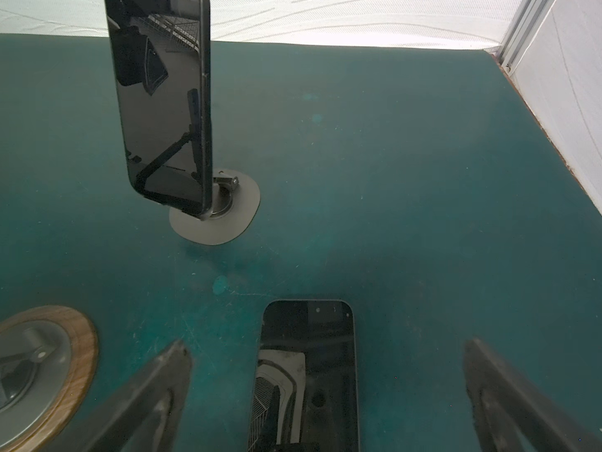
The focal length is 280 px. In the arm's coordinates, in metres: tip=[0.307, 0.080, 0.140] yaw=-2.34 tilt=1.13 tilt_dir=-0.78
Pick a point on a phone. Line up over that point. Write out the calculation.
Phone: pixel (154, 1)
Where the gripper would land: (315, 393)
Offset right in the picture: about -0.099 m
Offset up in the picture: about 0.167 m
Picture right, in the arm's axes = (cos(yaw), sin(yaw)) = (cos(-2.34), sin(-2.34)) = (-0.696, -0.718)
Picture up, in the arm's axes = (-sin(yaw), cos(yaw)) = (0.718, -0.696)
Move = offset right * picture right + offset up * picture up = -0.099 * (-0.696, -0.718) + 0.167 * (0.718, -0.696) = (0.189, -0.045) m
New position = tip + move = (0.307, 0.080) + (0.189, -0.045) = (0.496, 0.035) m
Length of the move = sqrt(0.189^2 + (-0.045)^2) = 0.194 m
Lined up already (within 0.02 m)? 0.194 >= 0.02, so no
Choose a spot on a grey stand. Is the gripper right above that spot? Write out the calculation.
Grey stand: pixel (237, 195)
Where the gripper would land: (315, 393)
Offset right in the picture: about -0.082 m
Offset up in the picture: about 0.159 m
Picture right, in the arm's axes = (cos(yaw), sin(yaw)) = (cos(-2.34), sin(-2.34)) = (-0.696, -0.718)
Picture up, in the arm's axes = (-sin(yaw), cos(yaw)) = (0.718, -0.696)
Move = offset right * picture right + offset up * picture up = -0.082 * (-0.696, -0.718) + 0.159 * (0.718, -0.696) = (0.171, -0.052) m
New position = tip + move = (0.307, 0.080) + (0.171, -0.052) = (0.478, 0.028) m
Length of the move = sqrt(0.171^2 + (-0.052)^2) = 0.179 m
Lined up (within 0.02 m)? 0.179 >= 0.02, so no
